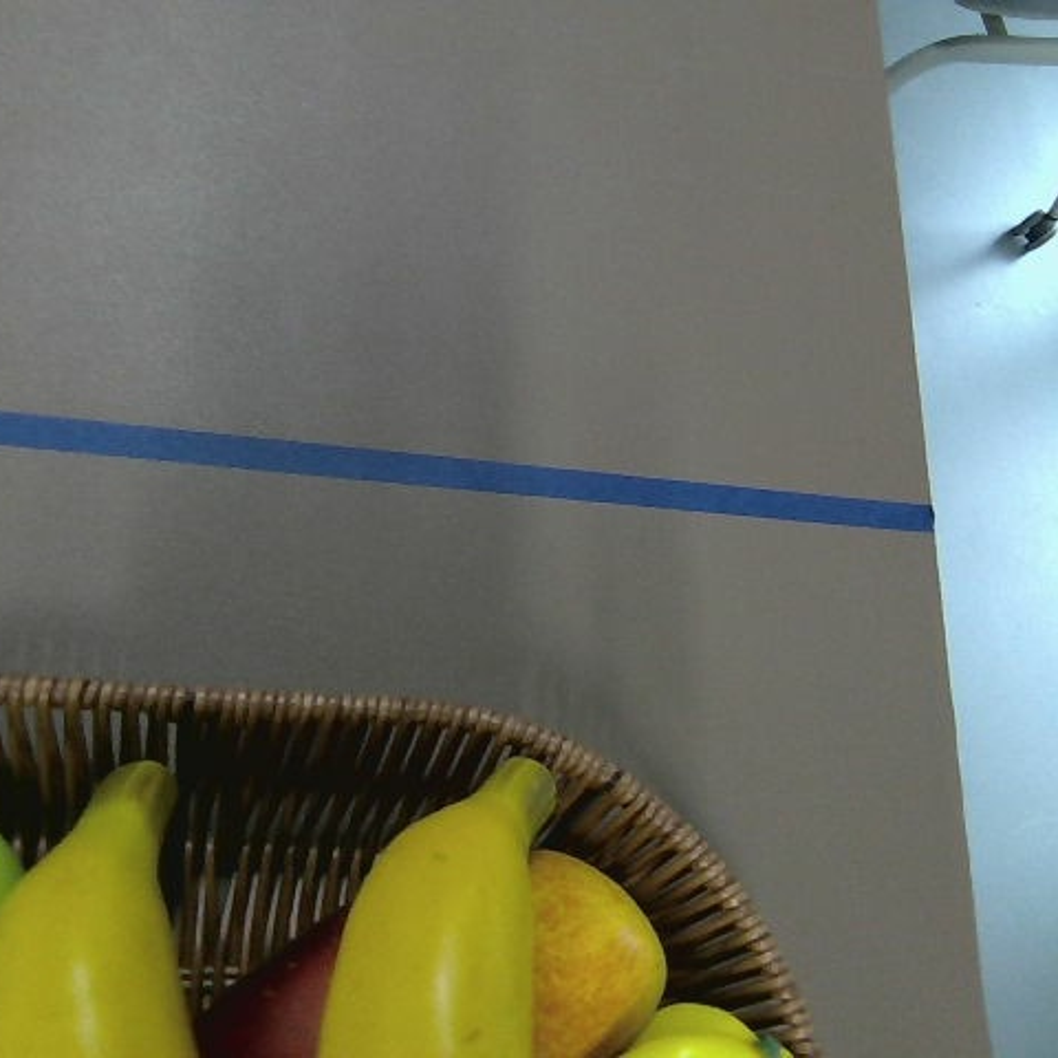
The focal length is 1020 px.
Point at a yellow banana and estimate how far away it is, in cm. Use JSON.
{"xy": [433, 975], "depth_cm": 17.4}
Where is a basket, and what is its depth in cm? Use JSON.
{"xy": [300, 783], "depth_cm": 25.3}
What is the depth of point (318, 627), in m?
0.285
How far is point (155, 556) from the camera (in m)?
0.278
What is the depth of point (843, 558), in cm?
33.4
